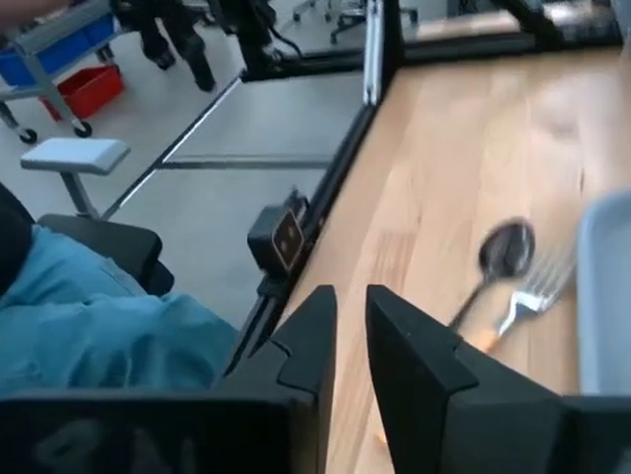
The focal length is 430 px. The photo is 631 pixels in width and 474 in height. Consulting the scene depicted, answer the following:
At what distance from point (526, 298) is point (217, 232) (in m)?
1.500

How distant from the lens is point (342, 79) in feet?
2.229

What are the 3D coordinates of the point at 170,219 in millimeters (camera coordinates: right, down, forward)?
(-632, -77, 1859)

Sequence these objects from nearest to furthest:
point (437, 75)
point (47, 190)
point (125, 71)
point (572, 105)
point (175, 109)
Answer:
point (572, 105), point (437, 75), point (47, 190), point (175, 109), point (125, 71)

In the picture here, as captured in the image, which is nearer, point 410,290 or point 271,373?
point 271,373

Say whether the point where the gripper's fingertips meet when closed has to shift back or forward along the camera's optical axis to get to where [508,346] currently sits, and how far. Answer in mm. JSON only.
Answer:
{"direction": "forward", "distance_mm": 184}

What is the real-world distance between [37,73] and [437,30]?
231.3 centimetres

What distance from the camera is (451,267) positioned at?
1.165 ft

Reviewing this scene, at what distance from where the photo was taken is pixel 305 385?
0.063 m

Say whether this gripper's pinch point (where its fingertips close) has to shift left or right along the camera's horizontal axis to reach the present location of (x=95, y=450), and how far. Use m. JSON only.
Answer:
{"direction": "left", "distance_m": 0.027}

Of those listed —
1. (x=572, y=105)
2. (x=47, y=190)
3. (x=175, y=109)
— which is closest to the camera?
(x=572, y=105)

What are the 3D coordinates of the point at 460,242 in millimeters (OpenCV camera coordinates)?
(125, 5, 373)

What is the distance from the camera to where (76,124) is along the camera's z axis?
244.5 centimetres

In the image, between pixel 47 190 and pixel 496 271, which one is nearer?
pixel 496 271

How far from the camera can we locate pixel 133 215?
194.3 centimetres

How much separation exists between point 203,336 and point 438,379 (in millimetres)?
332

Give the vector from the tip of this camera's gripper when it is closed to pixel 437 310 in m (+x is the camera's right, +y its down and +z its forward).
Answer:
(0.084, 0.037, 0.219)

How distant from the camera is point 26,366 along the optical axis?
39.8cm

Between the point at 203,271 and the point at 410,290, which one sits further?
the point at 203,271

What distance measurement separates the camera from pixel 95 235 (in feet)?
2.400

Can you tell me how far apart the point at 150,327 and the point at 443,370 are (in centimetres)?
36.4

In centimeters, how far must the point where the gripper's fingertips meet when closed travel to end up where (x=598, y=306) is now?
25.2

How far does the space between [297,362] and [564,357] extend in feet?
0.899

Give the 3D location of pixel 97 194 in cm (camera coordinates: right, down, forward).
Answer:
(-108.8, -21.3, 212.2)

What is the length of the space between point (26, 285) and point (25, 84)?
8.024 ft

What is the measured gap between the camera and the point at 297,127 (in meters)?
2.211

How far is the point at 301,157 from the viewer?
1.980 meters
